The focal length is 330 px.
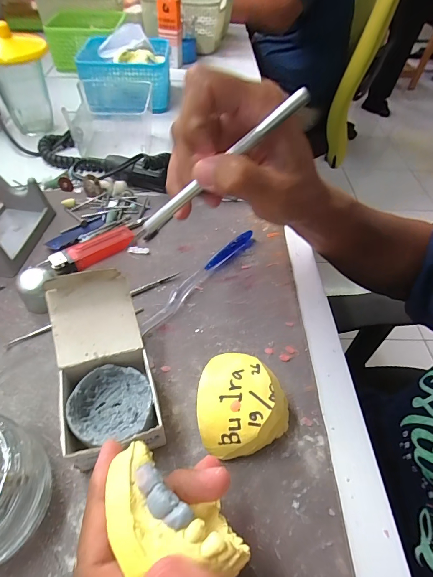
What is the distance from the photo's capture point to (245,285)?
0.978 feet

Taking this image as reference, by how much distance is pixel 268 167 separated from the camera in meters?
0.199

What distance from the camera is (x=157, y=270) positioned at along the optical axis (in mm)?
300

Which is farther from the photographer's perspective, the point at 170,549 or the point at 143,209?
the point at 143,209

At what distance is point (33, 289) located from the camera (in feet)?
0.814

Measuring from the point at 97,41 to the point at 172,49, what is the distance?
136 mm

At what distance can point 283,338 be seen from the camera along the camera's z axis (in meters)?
0.262

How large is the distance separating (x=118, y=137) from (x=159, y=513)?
443 millimetres

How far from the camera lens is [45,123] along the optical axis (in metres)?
0.459

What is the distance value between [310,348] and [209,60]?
713 mm

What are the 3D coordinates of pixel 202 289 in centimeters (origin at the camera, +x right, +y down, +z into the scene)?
(-1.4, 0.3, 29.1)

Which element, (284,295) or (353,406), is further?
(284,295)

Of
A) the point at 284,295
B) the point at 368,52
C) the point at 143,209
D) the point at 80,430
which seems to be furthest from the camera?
the point at 368,52

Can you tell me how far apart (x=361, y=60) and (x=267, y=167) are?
3.735ft

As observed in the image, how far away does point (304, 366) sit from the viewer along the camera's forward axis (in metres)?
0.246

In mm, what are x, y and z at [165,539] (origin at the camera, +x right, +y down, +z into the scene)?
(-18, 86, 104)

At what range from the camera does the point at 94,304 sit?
0.693 feet

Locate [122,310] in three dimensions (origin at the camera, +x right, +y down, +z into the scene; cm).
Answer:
(-6.4, 1.6, 21.5)

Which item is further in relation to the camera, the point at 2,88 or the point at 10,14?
the point at 10,14

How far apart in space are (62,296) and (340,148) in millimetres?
1310

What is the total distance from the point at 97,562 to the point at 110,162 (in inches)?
14.78

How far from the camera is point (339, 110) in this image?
1.150m

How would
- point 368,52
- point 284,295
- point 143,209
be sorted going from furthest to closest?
1. point 368,52
2. point 143,209
3. point 284,295
